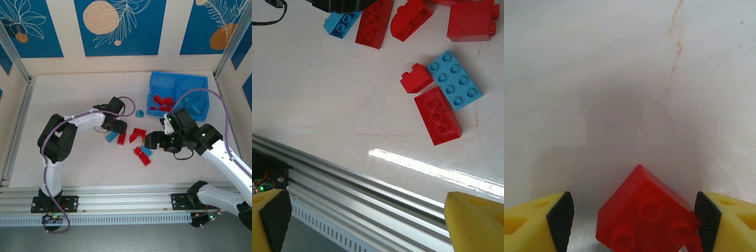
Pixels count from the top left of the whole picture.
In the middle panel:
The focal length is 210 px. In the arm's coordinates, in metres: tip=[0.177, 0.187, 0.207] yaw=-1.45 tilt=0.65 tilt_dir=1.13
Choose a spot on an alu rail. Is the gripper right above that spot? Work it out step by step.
Alu rail: pixel (327, 173)
Where the gripper would land: (447, 137)
Error right in the picture ≈ -0.218 m
Error up in the picture ≈ -0.100 m
Picture right, in the arm's axes = (cos(yaw), sin(yaw)) = (cos(-1.45), sin(-1.45)) = (0.121, -0.993)
Picture up, in the arm's axes = (-sin(yaw), cos(yaw)) = (0.993, 0.121)
Move = error right * picture right + error up * picture up = -0.218 * (0.121, -0.993) + (-0.100) * (0.993, 0.121) = (-0.126, 0.204) m
New position = tip + move = (0.177, 0.187) + (-0.126, 0.204) = (0.051, 0.391) m
Length of the move = sqrt((-0.126)^2 + 0.204^2) = 0.240 m
Lined up (within 0.02 m)? 0.240 >= 0.02, so no
